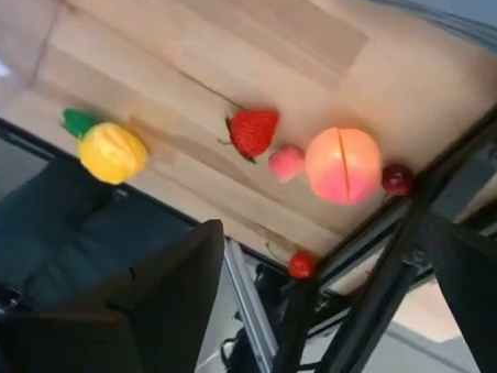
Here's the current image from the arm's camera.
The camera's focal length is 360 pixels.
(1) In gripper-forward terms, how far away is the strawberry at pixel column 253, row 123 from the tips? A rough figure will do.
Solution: 147 millimetres.
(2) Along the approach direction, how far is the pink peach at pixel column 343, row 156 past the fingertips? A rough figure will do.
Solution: 129 millimetres.
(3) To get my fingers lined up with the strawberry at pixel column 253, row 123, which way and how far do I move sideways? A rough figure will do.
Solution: 44 millimetres left.
